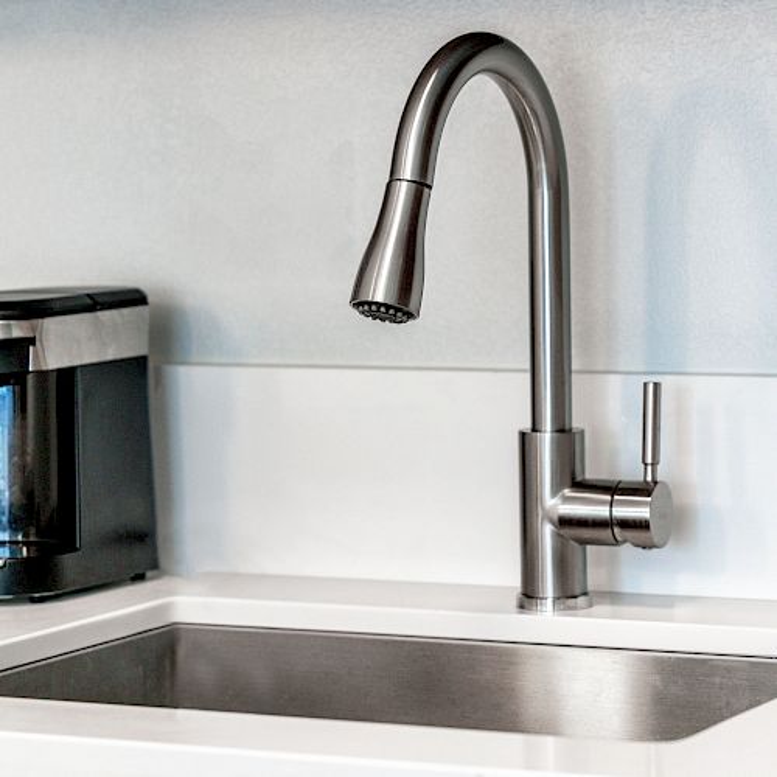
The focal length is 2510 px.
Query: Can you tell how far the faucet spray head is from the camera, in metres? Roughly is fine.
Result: approx. 1.6 meters
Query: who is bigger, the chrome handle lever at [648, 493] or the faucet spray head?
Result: the chrome handle lever
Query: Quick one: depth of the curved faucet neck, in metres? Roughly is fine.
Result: approx. 1.8 meters
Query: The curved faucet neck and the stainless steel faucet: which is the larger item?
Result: the stainless steel faucet
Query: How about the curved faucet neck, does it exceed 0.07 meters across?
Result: yes
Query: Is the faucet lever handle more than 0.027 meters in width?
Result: no
